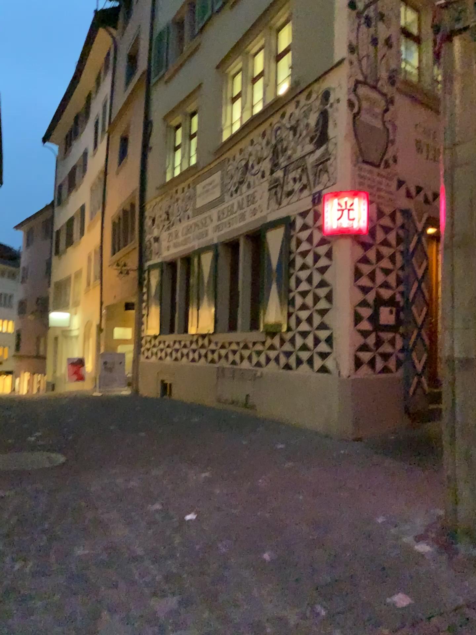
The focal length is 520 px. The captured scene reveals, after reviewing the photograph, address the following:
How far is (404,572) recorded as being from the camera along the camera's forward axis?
110 inches

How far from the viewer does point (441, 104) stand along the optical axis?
11.5 ft

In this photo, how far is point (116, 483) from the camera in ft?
13.5

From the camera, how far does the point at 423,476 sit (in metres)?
4.34

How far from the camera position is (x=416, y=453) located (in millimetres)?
4945

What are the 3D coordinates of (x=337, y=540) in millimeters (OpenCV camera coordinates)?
(606, 1392, 3176)

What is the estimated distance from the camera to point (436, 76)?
352 cm

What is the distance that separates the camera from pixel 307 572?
2.80m

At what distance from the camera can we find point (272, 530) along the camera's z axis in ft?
10.9

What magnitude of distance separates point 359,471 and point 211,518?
5.21 feet

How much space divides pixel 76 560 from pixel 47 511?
794mm

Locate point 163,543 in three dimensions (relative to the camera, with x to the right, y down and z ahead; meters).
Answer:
(-0.43, 1.37, 3.10)

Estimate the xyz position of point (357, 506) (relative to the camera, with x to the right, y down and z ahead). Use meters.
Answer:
(0.85, 1.39, 3.73)

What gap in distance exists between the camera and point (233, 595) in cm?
256
